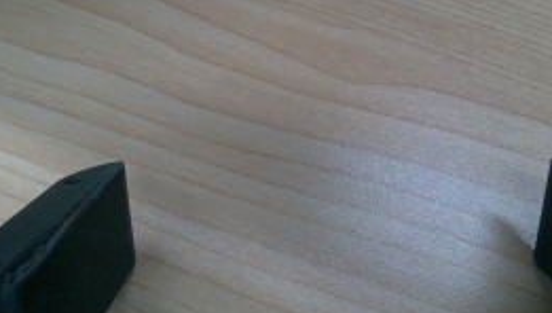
What's the depth of the surface at (89, 212) in this frame?
A. 142 mm
B. 637 mm
C. 67 mm
D. 300 mm
Answer: C. 67 mm
is the camera less than 60 mm away from the surface at (385, 68)
A. No
B. Yes
Answer: A. No
Depth to the surface at (125, 119), please.
A. 233 mm
B. 106 mm
C. 48 mm
D. 512 mm
Answer: B. 106 mm
Depth-wise, which is further back, the surface at (527, 309) or the surface at (385, 70)?
A. the surface at (527, 309)
B. the surface at (385, 70)
Answer: B. the surface at (385, 70)
